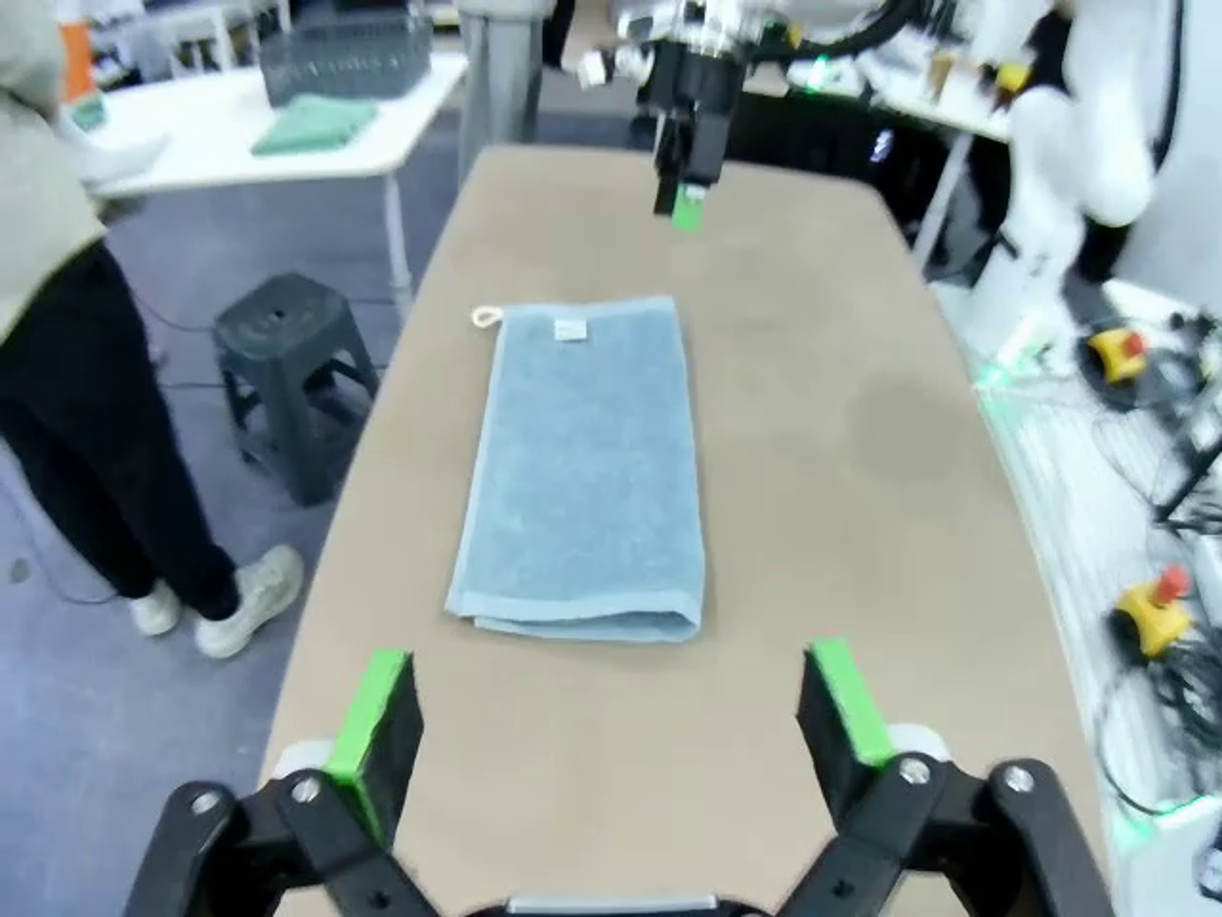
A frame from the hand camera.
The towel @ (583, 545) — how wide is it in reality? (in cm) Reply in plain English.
The towel @ (583, 545) is approximately 17.8 cm in width.
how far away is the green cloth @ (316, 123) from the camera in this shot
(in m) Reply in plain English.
From the viewpoint of this photo, the green cloth @ (316, 123) is 0.942 m away.
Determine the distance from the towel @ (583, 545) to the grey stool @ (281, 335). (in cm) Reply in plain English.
The direct distance between the towel @ (583, 545) and the grey stool @ (281, 335) works out to 108.7 cm.
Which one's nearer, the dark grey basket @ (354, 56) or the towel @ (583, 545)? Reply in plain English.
In the comparison between the dark grey basket @ (354, 56) and the towel @ (583, 545), the closer to the camera is the towel.
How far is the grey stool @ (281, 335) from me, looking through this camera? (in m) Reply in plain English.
The grey stool @ (281, 335) appears at a camera distance of 1.304 m.
